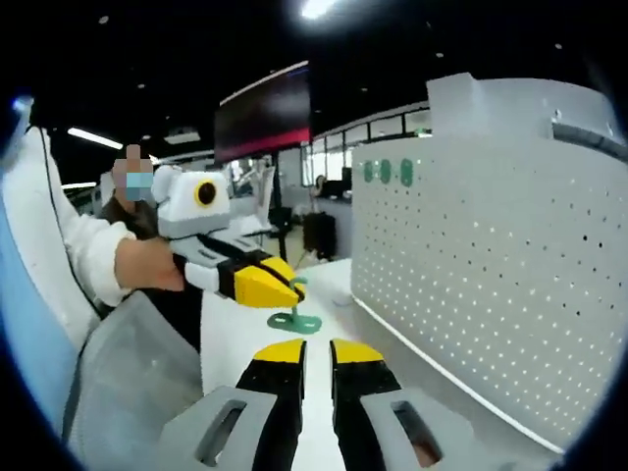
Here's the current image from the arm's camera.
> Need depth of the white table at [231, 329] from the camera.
Maybe 41.0cm.
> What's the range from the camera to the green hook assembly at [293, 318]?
The camera is 15.3cm from the green hook assembly at [293, 318].
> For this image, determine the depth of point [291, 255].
Around 308.0cm.
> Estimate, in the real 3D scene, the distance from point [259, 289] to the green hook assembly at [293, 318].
About 3.6cm apart.
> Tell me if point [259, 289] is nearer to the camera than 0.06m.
nope
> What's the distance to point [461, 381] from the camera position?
Roughly 22.1cm from the viewpoint.
